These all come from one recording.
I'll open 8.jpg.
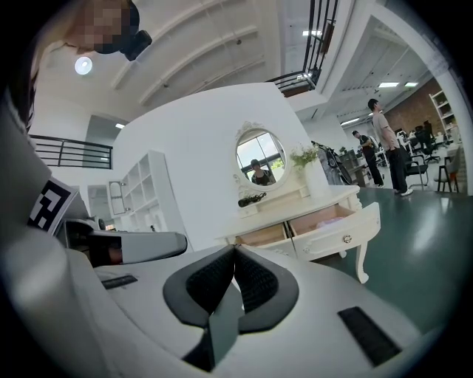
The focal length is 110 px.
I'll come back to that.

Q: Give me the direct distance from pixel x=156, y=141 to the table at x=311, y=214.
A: That's roughly 2098 mm.
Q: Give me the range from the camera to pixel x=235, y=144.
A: Maybe 1059 mm.
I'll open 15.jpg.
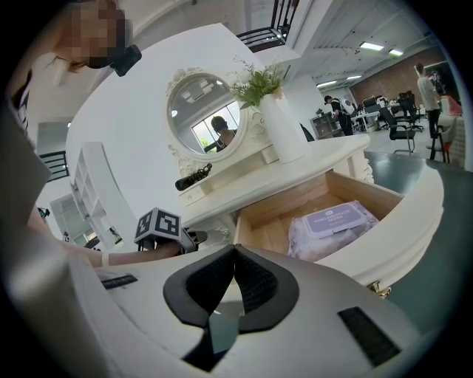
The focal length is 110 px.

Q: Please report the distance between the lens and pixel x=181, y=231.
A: 223 mm or so.
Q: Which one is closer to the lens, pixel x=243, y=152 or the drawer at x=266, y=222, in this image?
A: The closer one is the drawer at x=266, y=222.
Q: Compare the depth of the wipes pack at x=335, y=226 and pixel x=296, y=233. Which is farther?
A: Pixel x=296, y=233 is more distant.
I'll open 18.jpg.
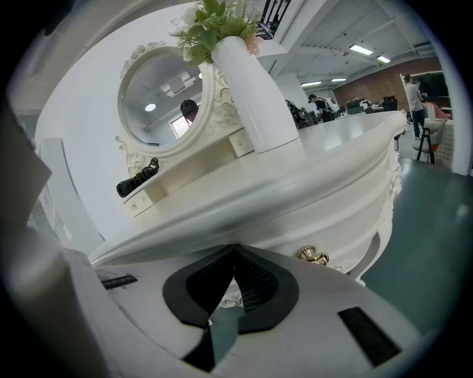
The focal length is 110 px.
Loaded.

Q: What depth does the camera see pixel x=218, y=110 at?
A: 388 mm.
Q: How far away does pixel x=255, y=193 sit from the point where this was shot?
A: I'd say 73 mm.
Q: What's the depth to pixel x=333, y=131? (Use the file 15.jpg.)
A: The camera is 2692 mm from pixel x=333, y=131.
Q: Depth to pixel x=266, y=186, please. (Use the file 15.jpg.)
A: 268 mm from the camera.
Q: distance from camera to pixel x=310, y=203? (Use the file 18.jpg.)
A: It's 73 mm away.
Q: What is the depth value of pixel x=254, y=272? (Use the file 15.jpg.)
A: 76 mm, roughly.
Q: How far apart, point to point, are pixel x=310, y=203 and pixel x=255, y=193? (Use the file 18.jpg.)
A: It's about 42 mm.
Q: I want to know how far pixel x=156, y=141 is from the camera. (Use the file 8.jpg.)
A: Approximately 1441 mm.
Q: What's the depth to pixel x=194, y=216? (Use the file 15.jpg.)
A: That's 342 mm.
